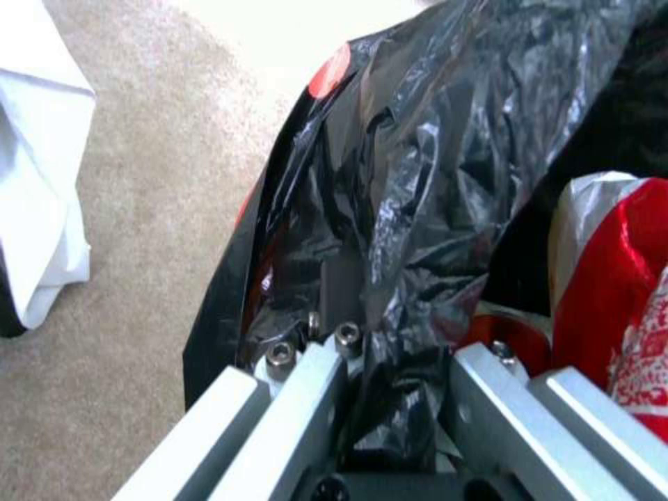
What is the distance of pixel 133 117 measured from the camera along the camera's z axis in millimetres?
548

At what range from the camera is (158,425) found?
36.3cm

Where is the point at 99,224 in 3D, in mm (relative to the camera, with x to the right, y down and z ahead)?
(-309, -25, 444)

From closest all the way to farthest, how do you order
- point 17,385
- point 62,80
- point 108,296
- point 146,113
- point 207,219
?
point 62,80, point 17,385, point 108,296, point 207,219, point 146,113

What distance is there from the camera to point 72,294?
39.4 cm

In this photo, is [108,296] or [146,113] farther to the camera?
[146,113]

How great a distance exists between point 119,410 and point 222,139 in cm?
36.1

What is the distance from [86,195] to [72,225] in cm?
14.2

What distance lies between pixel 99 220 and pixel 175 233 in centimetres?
9.4

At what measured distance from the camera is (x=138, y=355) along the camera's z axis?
388mm

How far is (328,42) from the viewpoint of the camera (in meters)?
0.88

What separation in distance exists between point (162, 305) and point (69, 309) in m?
0.10

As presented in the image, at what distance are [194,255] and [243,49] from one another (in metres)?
0.43

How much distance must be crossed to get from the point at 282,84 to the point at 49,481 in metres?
0.62

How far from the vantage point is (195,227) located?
49.3 centimetres

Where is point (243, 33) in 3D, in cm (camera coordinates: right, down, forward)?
(-20.5, -37.1, 77.2)

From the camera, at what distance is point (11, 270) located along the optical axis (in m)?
0.31

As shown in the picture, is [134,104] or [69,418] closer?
[69,418]

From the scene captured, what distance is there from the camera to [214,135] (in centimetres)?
59.0

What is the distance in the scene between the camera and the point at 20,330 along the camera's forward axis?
0.35 m

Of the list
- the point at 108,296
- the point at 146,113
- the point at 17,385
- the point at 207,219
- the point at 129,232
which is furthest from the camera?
the point at 146,113

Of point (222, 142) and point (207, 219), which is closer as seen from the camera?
point (207, 219)

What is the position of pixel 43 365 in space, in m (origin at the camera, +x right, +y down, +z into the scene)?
(-0.305, 0.091, 0.352)
